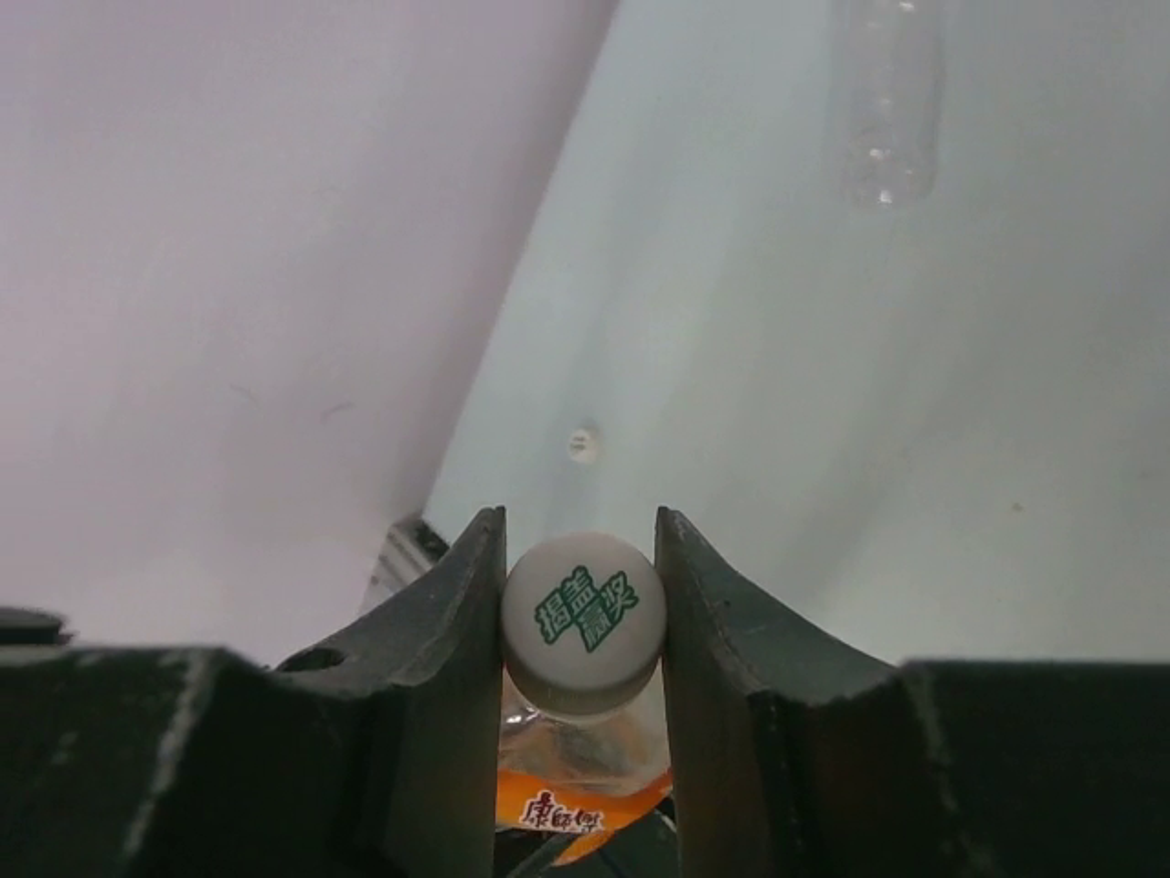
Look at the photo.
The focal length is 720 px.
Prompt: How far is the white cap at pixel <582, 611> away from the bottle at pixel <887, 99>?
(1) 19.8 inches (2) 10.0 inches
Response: 1

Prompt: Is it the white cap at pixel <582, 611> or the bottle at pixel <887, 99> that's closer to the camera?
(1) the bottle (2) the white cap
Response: 2

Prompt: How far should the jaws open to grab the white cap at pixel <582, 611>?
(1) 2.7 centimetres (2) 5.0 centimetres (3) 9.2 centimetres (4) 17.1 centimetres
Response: 1

